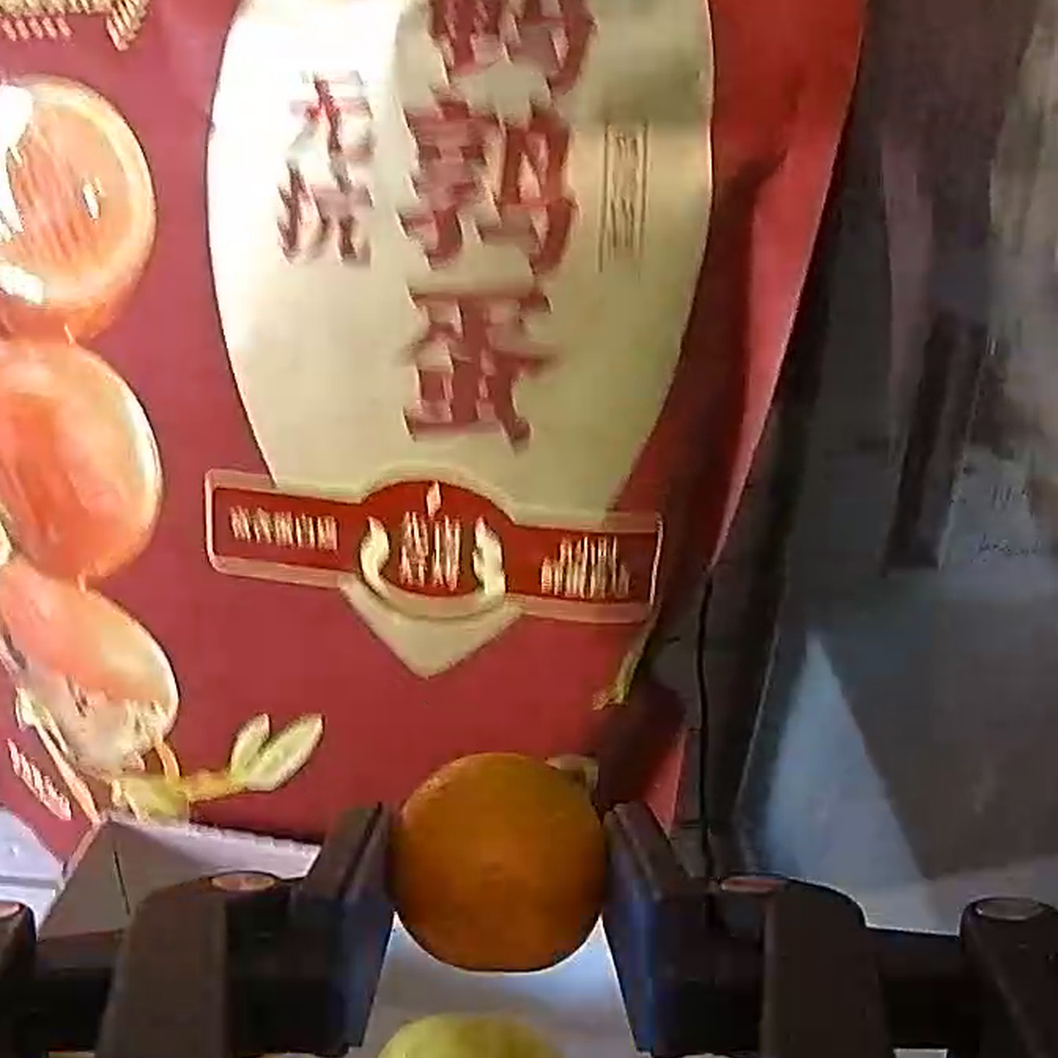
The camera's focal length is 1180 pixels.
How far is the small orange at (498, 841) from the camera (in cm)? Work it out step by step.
Physical span ≈ 2.4 cm
Edge pixels: (498, 753), (498, 970)
Span in pixels = 970 − 753 = 217 px
Distance = focal length × physical span ÷ span in pixels = 1180 × 2.4 ÷ 217 = 13.1 cm
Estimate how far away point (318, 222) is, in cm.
26.7
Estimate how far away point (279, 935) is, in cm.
9.5
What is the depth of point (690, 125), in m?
0.258
